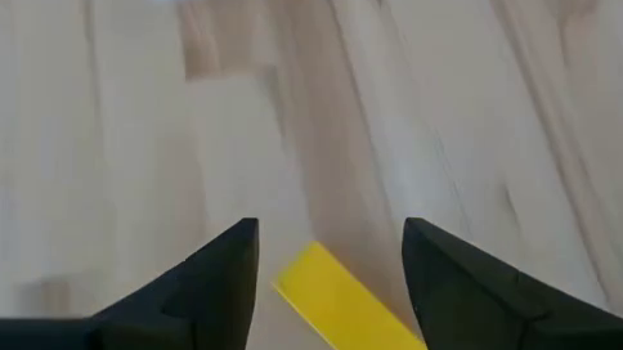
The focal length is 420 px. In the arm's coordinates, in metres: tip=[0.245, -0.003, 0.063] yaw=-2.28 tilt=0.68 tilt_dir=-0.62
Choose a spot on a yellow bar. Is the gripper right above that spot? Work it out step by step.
Yellow bar: at (359, 331)
Where the gripper would land: (329, 260)
Gap right in the image ~ 0.011 m
Gap up in the image ~ -0.027 m
Image right, in the arm's axes = (cos(yaw), sin(yaw)) = (cos(-2.28), sin(-2.28)) = (-0.651, -0.759)
Image up, in the arm's axes = (-sin(yaw), cos(yaw)) = (0.759, -0.651)
Move = gap right * image right + gap up * image up = 0.011 * (-0.651, -0.759) + (-0.027) * (0.759, -0.651) = (-0.028, 0.009) m
Target = tip + move = (0.245, -0.003) + (-0.028, 0.009) = (0.217, 0.006) m
Length of the move = sqrt((-0.028)**2 + 0.009**2) = 0.029 m
Lined up (within 0.02 m)? 0.029 >= 0.02, so no
